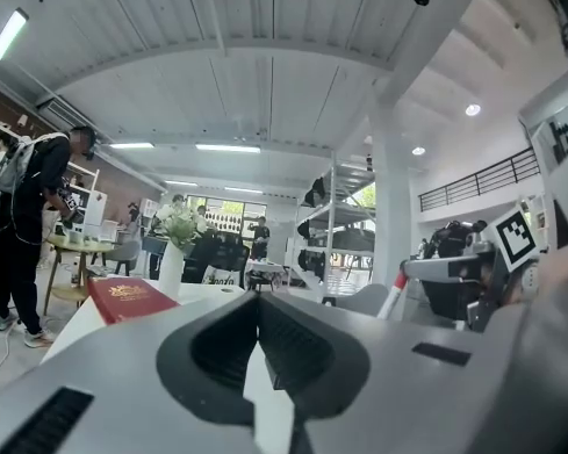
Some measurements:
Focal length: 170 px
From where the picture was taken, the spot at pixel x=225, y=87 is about 1.81 meters away.
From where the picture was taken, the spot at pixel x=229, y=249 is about 1.89 meters away.
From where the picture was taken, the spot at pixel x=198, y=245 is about 1.87 meters away.
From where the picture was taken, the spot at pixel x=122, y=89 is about 1.48 meters away.
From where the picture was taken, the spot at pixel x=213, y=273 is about 1.61 meters away.
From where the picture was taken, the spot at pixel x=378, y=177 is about 1.65 meters away.
